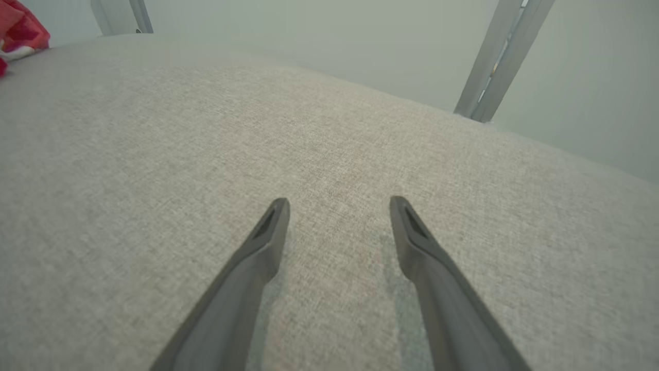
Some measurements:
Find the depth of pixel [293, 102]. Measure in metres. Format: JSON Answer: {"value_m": 0.213}
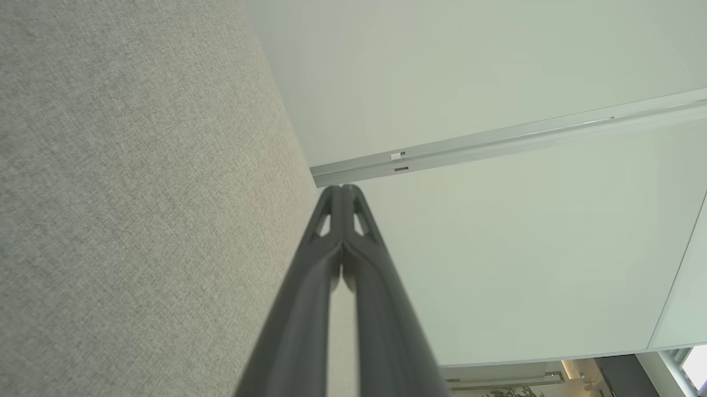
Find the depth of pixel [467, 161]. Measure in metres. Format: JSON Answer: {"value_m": 0.793}
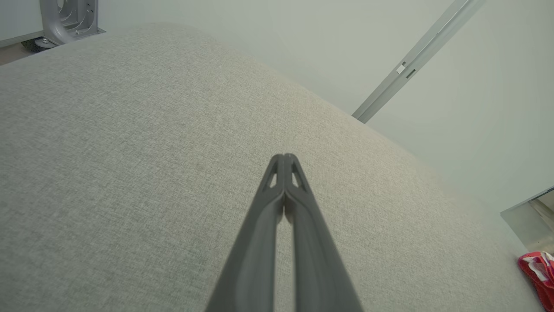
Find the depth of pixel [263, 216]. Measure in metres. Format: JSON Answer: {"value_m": 0.068}
